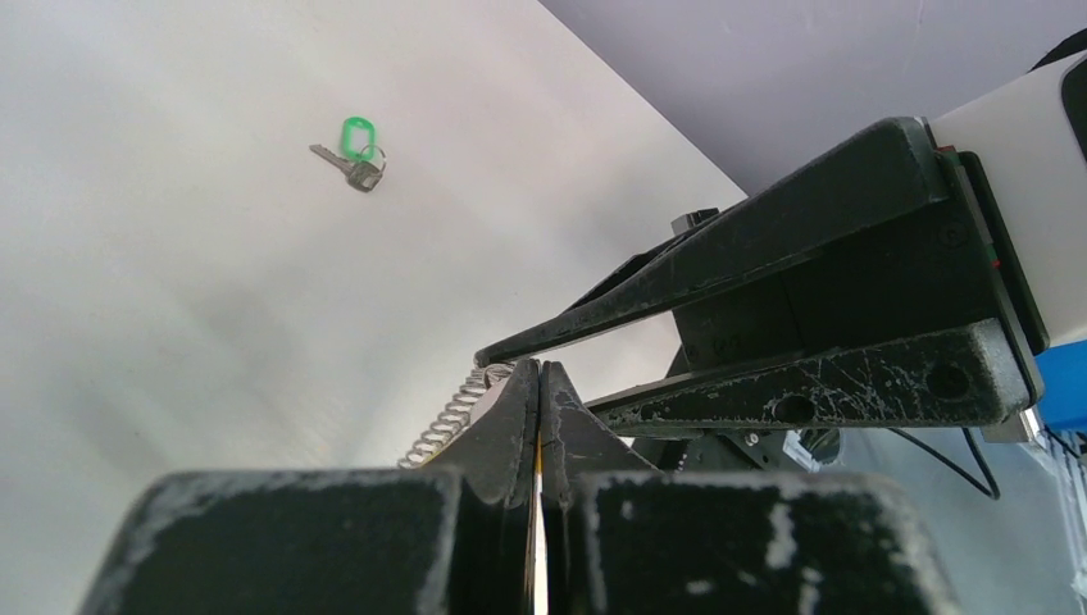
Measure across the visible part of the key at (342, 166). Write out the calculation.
Real size ≈ 4.4 cm
Opposite edges: (318, 155), (377, 182)
Size in pixels = √((377 - 318)² + (182 - 155)²) = 65 px
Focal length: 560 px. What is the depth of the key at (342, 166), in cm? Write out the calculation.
Depth = focal length × real size / size in pixels = 560 × 4.4 / 65 = 37.9 cm
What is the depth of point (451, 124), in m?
0.481
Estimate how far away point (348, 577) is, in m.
0.030
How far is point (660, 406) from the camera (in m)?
0.146
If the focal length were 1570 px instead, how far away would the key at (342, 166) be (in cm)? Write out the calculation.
Depth = focal length × real size / size in pixels = 1570 × 4.4 / 65 = 106.3 cm
